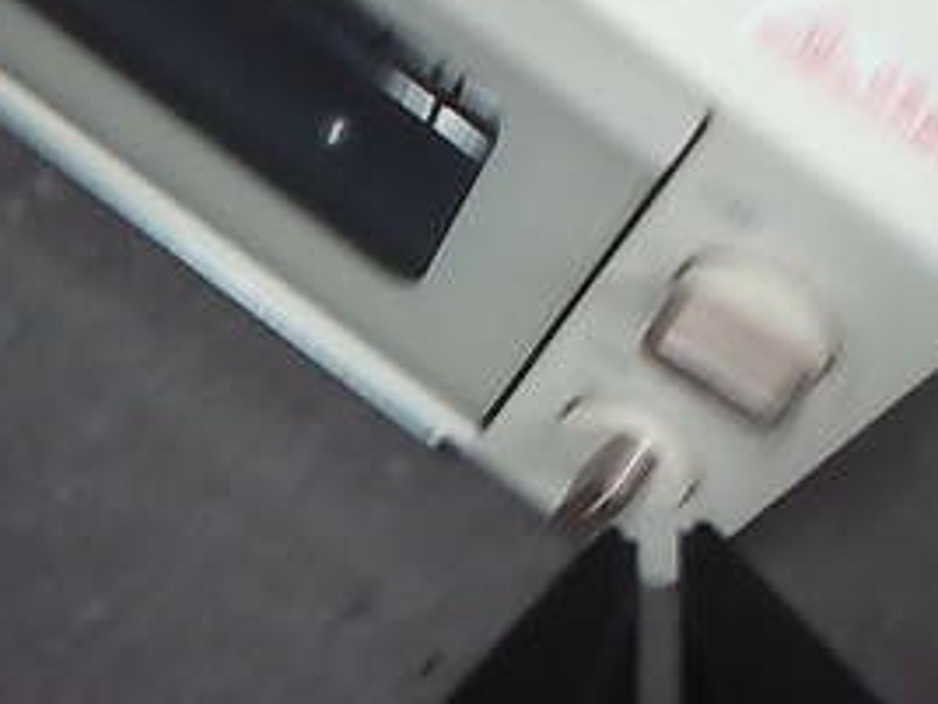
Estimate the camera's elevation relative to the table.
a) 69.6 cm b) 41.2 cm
b)
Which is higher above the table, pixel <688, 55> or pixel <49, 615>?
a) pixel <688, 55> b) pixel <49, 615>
a)
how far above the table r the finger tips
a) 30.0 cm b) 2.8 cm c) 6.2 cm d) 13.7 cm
a)
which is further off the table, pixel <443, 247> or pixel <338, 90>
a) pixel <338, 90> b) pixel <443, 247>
a)
